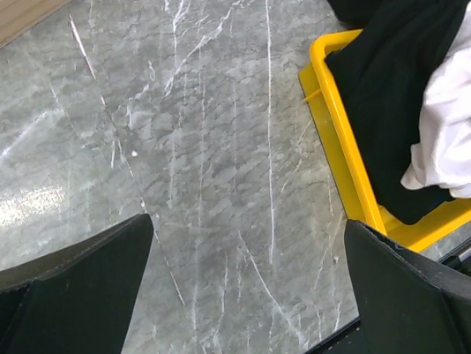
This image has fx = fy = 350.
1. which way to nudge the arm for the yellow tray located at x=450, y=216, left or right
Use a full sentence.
In the photo, the yellow tray located at x=450, y=216 is found to the right of the gripper.
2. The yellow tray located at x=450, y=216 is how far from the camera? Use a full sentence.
The image puts the yellow tray located at x=450, y=216 at a depth of 16.0 inches.
